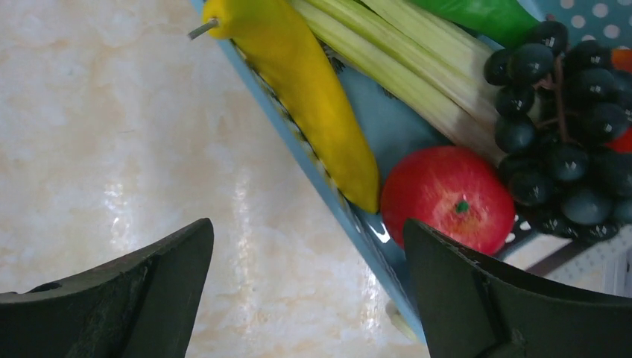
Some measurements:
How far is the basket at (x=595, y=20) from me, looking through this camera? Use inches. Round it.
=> 8 inches
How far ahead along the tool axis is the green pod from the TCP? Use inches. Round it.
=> 4 inches
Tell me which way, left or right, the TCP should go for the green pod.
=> Right
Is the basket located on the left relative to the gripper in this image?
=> No
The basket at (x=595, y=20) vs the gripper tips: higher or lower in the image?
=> Higher
